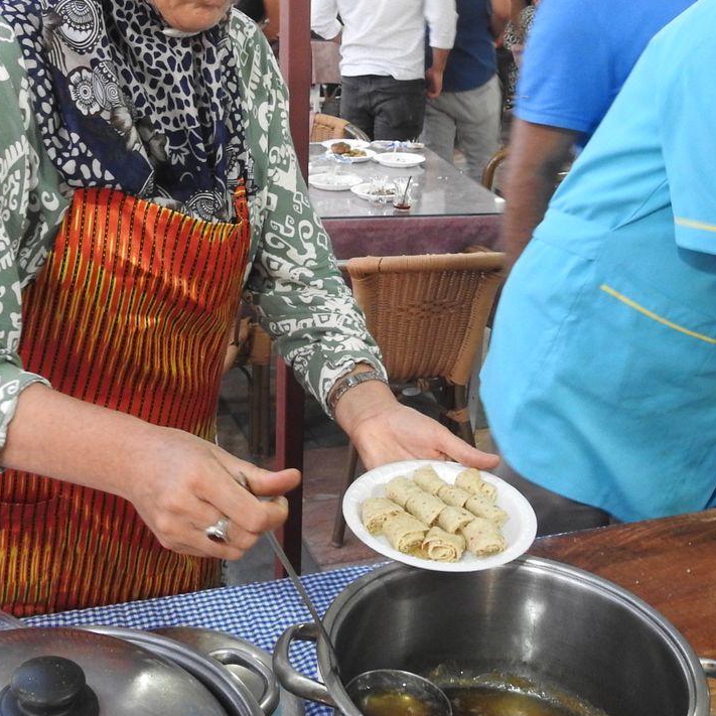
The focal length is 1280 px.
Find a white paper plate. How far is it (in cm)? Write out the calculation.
Location: (447, 471)
Edge pixels: (344, 498), (534, 533)
Size in pixels = sqrt((534 - 344)**2 + (533 - 498)**2) = 193 px
Physical size ~ 18.1 cm
Depth = focal length * physical size / size in pixels = 1280 * 18.1 / 193 = 120.0 cm
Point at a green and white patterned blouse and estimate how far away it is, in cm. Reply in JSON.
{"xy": [6, 242], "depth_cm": 121.4}
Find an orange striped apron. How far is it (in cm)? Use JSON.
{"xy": [102, 353], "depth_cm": 137.3}
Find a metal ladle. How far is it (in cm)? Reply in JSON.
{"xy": [380, 686], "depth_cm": 103.9}
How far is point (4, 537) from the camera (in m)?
1.408
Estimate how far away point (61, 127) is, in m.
1.262
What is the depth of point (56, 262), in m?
1.312
